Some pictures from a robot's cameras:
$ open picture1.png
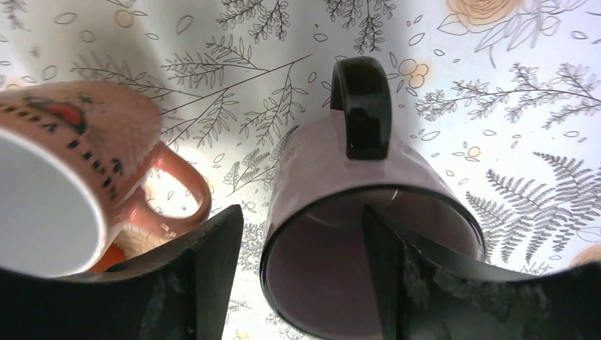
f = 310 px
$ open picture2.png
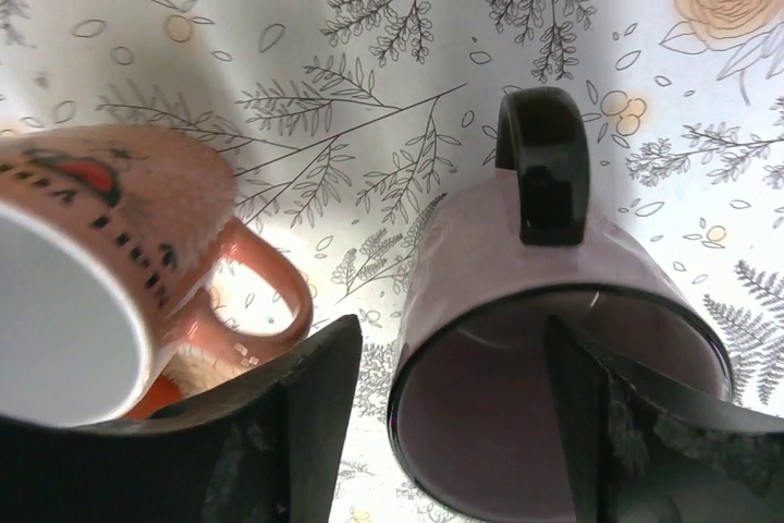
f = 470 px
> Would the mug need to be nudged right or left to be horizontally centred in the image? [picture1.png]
right
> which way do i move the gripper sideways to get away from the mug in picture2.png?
right
